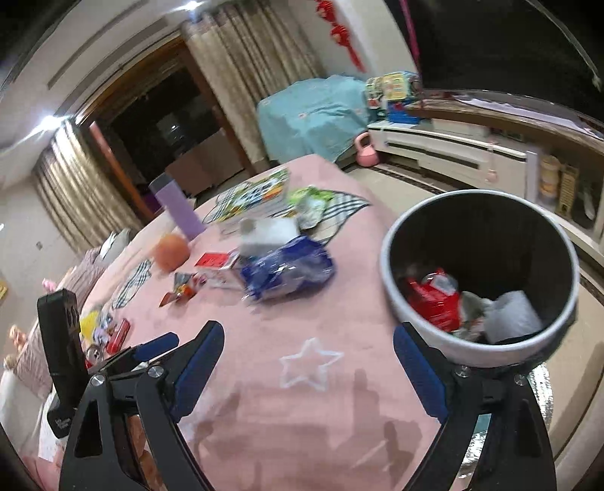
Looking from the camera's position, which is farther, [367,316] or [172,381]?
[367,316]

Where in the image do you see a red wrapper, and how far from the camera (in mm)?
[434,302], 228 mm

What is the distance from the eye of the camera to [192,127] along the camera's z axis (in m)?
2.921

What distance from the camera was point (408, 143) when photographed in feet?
3.788

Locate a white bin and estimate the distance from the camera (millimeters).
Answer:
(400, 302), 162 millimeters

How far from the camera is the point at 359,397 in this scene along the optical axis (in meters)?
0.150

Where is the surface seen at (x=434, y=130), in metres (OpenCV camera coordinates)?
(0.657, -0.665, 0.930)

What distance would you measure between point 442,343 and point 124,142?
4303mm

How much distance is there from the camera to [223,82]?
1735 millimetres

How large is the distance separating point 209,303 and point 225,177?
147.07 inches

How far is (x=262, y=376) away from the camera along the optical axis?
0.198 meters

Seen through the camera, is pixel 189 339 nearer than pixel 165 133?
Yes

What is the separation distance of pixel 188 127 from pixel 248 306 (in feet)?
12.523

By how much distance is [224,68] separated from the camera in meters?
1.647

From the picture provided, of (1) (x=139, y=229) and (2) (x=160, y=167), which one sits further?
(2) (x=160, y=167)

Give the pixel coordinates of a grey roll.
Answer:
(510, 315)

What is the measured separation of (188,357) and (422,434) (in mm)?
153

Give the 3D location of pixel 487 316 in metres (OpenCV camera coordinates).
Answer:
(0.197, 0.062, 0.192)

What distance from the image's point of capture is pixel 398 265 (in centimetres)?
22.8

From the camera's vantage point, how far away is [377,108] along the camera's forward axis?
4.401ft
